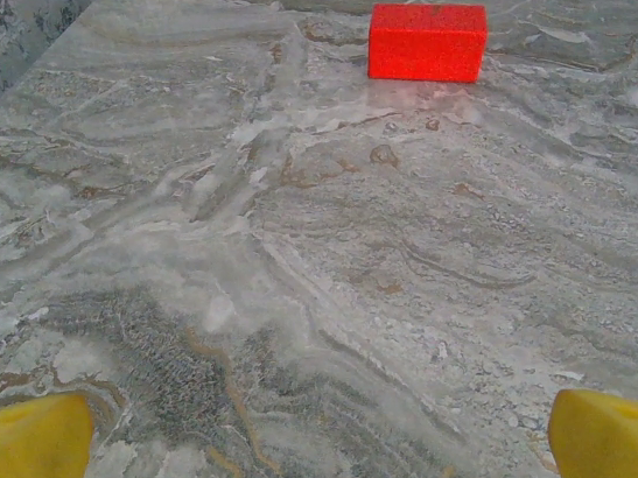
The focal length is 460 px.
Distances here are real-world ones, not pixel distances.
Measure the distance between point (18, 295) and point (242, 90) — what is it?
0.158m

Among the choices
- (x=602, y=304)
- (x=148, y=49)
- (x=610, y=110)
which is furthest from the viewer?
(x=148, y=49)

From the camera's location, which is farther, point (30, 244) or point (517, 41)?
point (517, 41)

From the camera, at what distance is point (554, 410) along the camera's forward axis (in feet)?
0.302

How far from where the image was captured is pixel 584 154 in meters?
0.217

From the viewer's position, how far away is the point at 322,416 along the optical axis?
149 mm

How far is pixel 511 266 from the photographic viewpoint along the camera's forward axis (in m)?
0.181

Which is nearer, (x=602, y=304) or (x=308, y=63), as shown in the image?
(x=602, y=304)

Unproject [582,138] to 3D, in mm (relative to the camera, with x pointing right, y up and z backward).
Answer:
(128, 49, -224)

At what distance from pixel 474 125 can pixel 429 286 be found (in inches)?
4.02

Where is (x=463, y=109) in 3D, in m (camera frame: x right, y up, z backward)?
(0.076, 0.069, -0.244)

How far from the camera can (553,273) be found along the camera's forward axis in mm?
178

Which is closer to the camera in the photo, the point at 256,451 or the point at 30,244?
the point at 256,451

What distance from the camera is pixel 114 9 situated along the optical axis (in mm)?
343

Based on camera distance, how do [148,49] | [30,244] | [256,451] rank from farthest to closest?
[148,49] → [30,244] → [256,451]

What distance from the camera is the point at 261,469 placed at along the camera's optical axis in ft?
0.459

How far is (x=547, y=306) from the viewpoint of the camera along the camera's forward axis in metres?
0.169

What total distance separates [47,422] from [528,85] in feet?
0.868

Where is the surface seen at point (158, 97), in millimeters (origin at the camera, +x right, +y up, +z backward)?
(-95, 83, -268)

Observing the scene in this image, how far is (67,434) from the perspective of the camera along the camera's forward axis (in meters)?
0.085

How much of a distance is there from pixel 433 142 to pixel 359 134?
0.121ft

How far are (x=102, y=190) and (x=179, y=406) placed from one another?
0.121 metres

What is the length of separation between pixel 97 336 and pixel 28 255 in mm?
60
